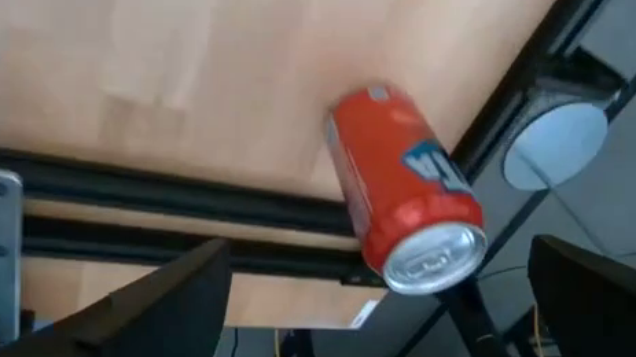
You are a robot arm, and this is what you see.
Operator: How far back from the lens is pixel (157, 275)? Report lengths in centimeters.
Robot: 8.6
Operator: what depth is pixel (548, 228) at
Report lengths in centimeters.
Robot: 217.7
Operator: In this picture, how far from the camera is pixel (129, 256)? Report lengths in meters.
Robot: 0.362
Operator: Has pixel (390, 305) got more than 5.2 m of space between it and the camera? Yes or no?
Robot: no
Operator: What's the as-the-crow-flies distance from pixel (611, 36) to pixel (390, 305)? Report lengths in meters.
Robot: 1.582
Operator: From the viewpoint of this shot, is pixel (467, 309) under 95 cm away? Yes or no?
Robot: no
